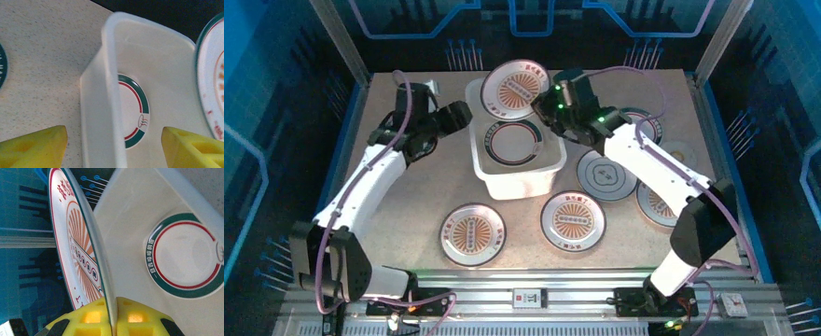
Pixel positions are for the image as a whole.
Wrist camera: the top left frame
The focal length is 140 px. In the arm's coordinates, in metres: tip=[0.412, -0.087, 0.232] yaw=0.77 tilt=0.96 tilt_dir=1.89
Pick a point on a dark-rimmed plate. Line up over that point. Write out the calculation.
Dark-rimmed plate: at (1, 67)
Going straight down, the gripper lands at: (56, 133)
Error right in the image: about -0.111 m
Error up in the image: about 0.111 m
Image right, in the arm's axes = (cos(yaw), sin(yaw)) = (cos(0.77), sin(0.77)) = (0.718, 0.696)
Image up, in the arm's axes = (-sin(yaw), cos(yaw)) = (-0.696, 0.718)
Move = error right * image right + error up * image up = -0.111 * (0.718, 0.696) + 0.111 * (-0.696, 0.718) = (-0.157, 0.002) m
New position = tip + move = (0.412, -0.087) + (-0.157, 0.002) = (0.255, -0.085) m
Distance to move = sqrt((-0.157)^2 + 0.002^2) = 0.157 m
Lined up to begin with (within 0.02 m)? 0.157 >= 0.02, so no
